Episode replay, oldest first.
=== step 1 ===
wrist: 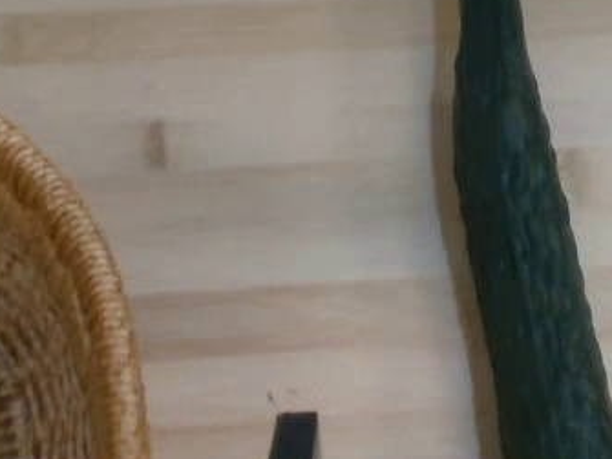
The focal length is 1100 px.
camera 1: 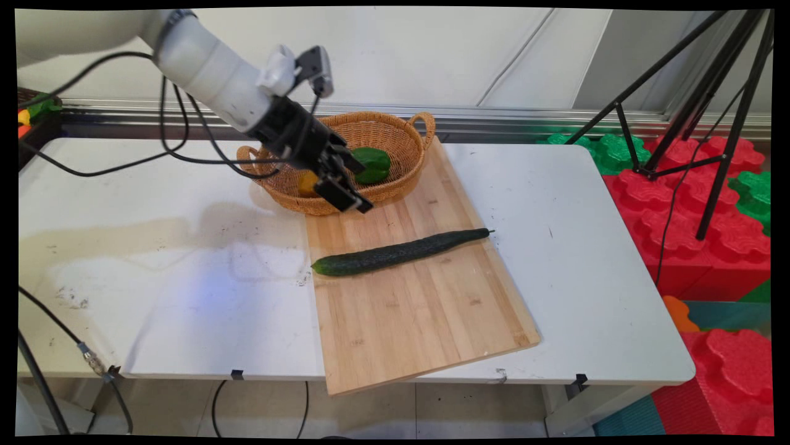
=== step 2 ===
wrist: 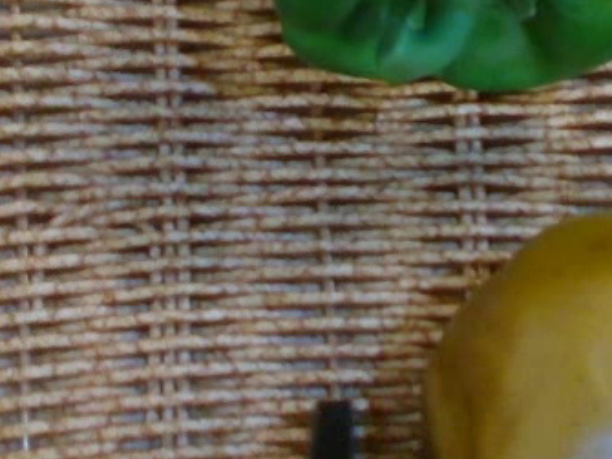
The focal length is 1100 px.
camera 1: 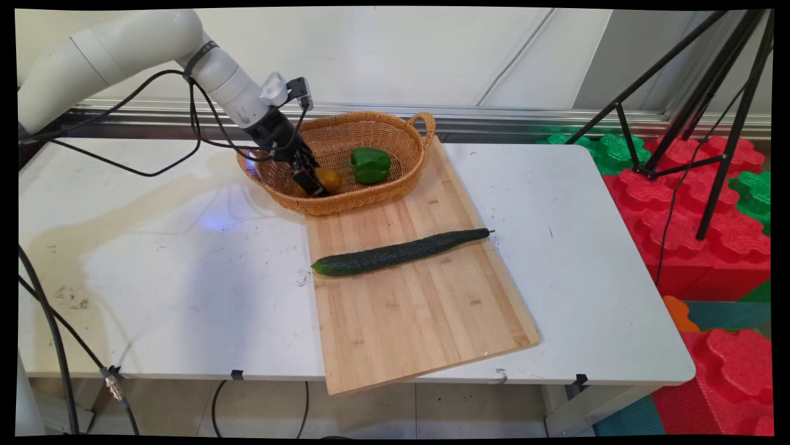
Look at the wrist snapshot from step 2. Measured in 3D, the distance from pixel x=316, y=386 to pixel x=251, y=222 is 3.5 cm.
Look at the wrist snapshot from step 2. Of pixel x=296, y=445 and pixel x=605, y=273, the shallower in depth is pixel x=605, y=273.
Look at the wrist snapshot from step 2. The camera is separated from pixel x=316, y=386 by 21.2 cm.
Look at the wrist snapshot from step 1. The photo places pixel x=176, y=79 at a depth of 42.5 cm.
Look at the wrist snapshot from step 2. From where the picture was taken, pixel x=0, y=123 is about 21.9 cm away.
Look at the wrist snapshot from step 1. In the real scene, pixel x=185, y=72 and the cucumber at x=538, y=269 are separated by 15.9 cm, point to point.
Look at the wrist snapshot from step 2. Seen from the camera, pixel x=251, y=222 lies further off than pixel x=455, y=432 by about 4.3 cm.
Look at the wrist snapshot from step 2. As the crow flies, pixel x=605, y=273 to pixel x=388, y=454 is 6.3 cm.
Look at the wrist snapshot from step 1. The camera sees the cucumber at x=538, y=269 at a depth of 35.2 cm.
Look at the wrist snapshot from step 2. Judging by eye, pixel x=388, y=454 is 20.9 cm from the camera.
